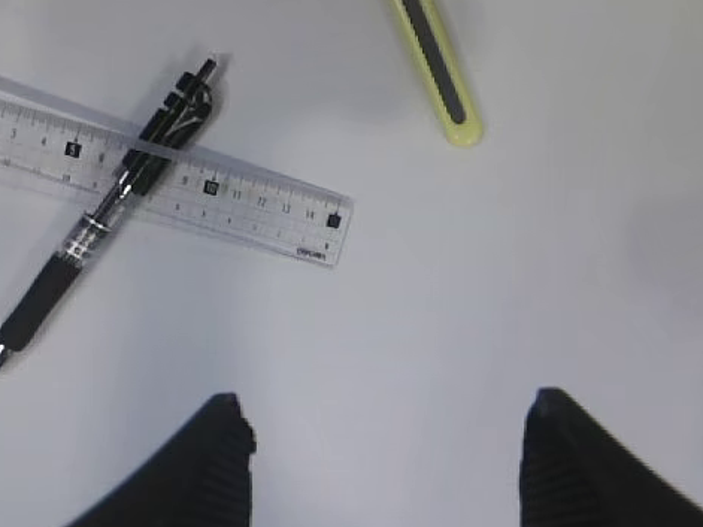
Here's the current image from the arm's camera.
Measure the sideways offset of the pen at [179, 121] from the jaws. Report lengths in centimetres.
left: 7.3 cm
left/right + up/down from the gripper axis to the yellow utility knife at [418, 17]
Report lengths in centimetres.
right: 1.8 cm, then up: 4.0 cm
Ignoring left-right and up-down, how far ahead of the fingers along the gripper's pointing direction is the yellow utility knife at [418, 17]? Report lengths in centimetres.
20.2 cm
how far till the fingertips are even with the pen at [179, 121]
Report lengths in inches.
7.0 in
